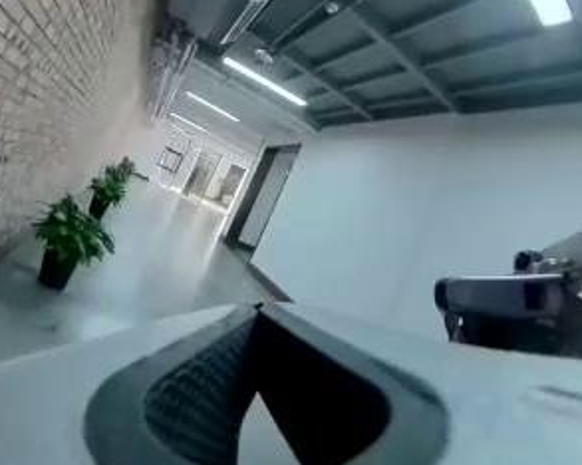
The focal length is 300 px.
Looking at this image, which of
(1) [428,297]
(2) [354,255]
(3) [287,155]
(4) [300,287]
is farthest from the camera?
(3) [287,155]

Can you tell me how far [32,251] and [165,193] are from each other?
217.8 cm

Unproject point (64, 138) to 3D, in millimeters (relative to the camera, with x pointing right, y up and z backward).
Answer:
(-1707, 641, -1815)

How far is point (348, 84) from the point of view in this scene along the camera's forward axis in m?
3.289

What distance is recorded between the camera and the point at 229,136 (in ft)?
12.702

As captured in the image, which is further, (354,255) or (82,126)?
(354,255)

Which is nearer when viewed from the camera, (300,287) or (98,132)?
(98,132)

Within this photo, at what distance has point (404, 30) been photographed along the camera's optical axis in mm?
2002

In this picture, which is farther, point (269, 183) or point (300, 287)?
point (269, 183)

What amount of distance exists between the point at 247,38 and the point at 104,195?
103.93 inches

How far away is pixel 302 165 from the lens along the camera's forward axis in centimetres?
466.5

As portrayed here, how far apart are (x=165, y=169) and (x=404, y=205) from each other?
300.3cm

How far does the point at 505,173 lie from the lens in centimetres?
228.3

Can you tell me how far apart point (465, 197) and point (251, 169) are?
2.684 meters

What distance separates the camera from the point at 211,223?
14.015 ft

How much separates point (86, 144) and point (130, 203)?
63.24 inches

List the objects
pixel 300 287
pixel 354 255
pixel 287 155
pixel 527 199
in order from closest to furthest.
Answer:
1. pixel 527 199
2. pixel 354 255
3. pixel 300 287
4. pixel 287 155

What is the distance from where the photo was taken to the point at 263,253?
4709mm

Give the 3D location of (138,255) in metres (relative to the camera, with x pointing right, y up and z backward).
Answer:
(-1.638, -0.300, -3.060)

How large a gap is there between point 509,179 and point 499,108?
0.753m

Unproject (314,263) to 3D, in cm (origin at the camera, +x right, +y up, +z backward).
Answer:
(29.5, -38.4, -379.7)

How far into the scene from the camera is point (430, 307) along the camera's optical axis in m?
2.530

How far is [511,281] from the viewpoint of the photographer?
0.674 ft
